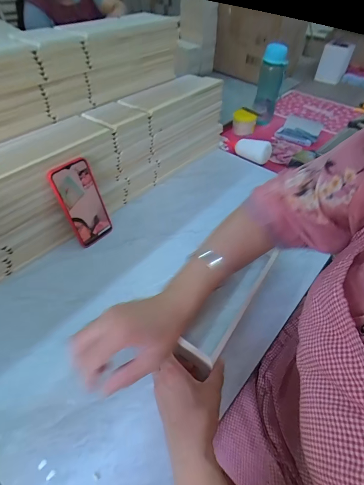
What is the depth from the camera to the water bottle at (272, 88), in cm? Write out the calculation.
Opposite edges: (279, 43), (259, 124)
Physical size across the view ≈ 28.1 cm
Size in the image = sqrt((279 - 259)^2 + (124 - 43)^2) = 83 px
Focal length ≈ 280 px
Depth = focal length * physical size / size in the image = 280 * 28.1 / 83 = 94.8 cm
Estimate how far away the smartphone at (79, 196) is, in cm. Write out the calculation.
Opposite edges: (63, 163), (101, 238)
Physical size across the view ≈ 16.0 cm
Size in the image = sqrt((101 - 63)^2 + (238 - 163)^2) = 84 px
Depth = focal length * physical size / size in the image = 280 * 16.0 / 84 = 53.3 cm
